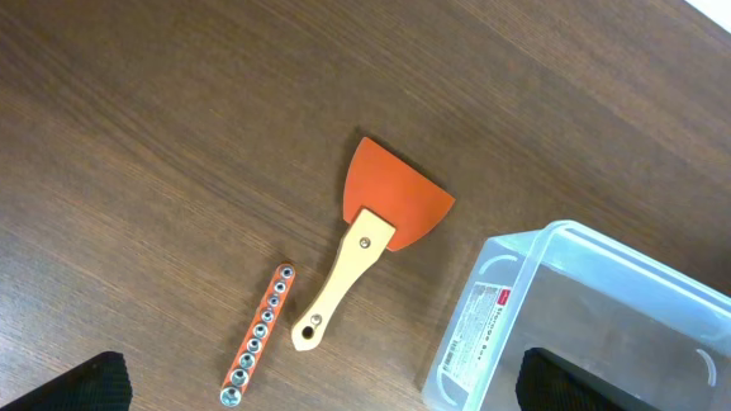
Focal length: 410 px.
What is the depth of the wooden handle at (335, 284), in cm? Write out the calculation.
Actual size ≈ 12.8 cm
Edge pixels: (295, 346), (380, 218)
Size in the image = √((380 − 295)² + (346 − 218)²) = 154 px
Depth = focal length × actual size ÷ size in the image = 410 × 12.8 ÷ 154 = 34.1 cm
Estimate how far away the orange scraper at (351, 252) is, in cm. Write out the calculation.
Actual size ≈ 17.6 cm
Edge pixels: (293, 339), (410, 167)
Size in the image = √((410 − 293)² + (339 − 167)²) = 208 px
Depth = focal length × actual size ÷ size in the image = 410 × 17.6 ÷ 208 = 34.7 cm
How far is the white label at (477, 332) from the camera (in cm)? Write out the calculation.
Actual size ≈ 7.9 cm
Edge pixels: (457, 382), (496, 285)
Size in the image = √((496 − 457)² + (382 − 285)²) = 105 px
Depth = focal length × actual size ÷ size in the image = 410 × 7.9 ÷ 105 = 30.8 cm
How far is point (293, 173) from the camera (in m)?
0.358
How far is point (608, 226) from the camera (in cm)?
40.2
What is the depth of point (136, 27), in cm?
34.4
